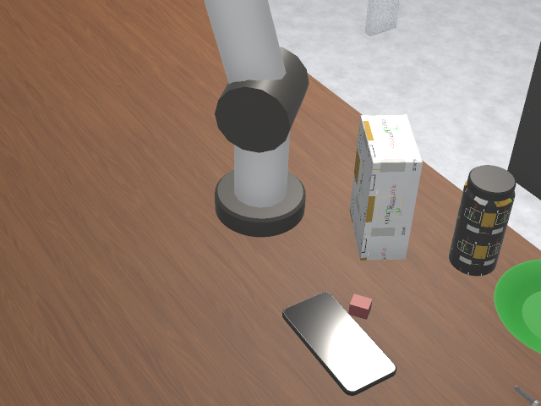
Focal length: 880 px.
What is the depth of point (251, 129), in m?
1.13
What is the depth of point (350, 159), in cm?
138.2
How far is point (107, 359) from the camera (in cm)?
106.0
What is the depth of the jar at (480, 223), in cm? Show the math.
True span ≈ 15.3 cm
Opposite edges: (468, 274), (495, 166)
Apparent span = √((495 − 468)² + (274 − 166)²) = 111 px
Distance from the camera = focal length × true span ÷ apparent span = 880 × 15.3 ÷ 111 = 121.3 cm
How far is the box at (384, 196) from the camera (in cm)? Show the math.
True span ≈ 19.7 cm
Opposite edges: (377, 259), (394, 115)
Apparent span = √((394 − 377)² + (259 − 115)²) = 145 px
Distance from the camera = focal length × true span ÷ apparent span = 880 × 19.7 ÷ 145 = 119.6 cm
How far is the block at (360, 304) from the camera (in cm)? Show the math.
True span ≈ 2.7 cm
Opposite edges: (357, 316), (363, 296)
Apparent span = √((363 − 357)² + (316 − 296)²) = 21 px
Distance from the camera = focal length × true span ÷ apparent span = 880 × 2.7 ÷ 21 = 113.1 cm
